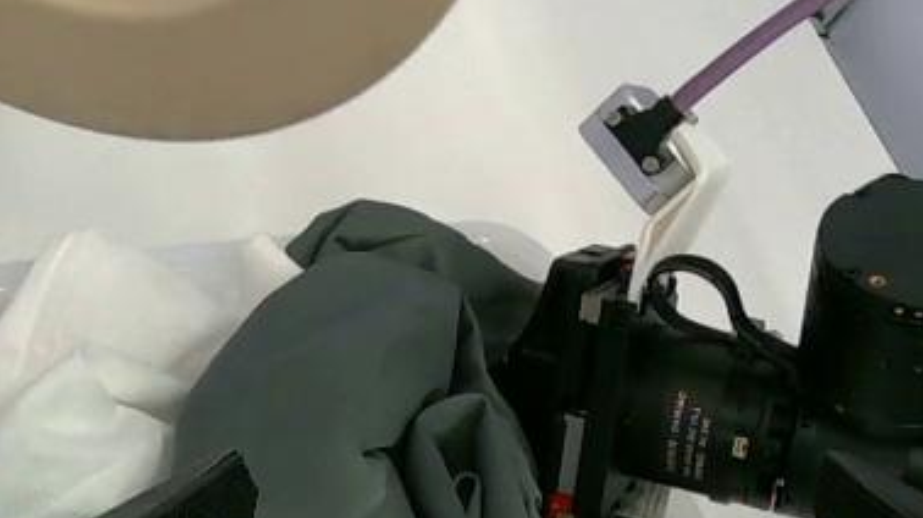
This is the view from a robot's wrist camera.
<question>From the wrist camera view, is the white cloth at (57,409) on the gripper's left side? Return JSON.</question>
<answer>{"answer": true}</answer>
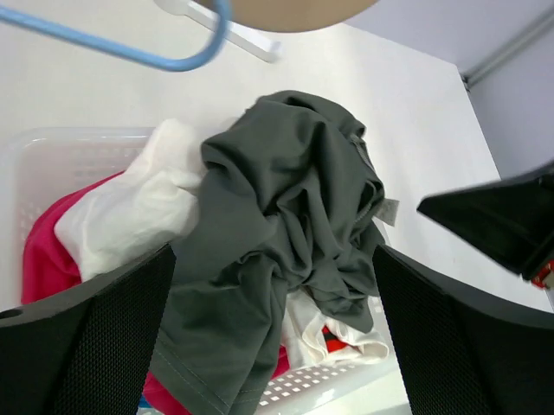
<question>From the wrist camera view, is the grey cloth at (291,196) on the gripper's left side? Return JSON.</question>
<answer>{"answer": false}</answer>
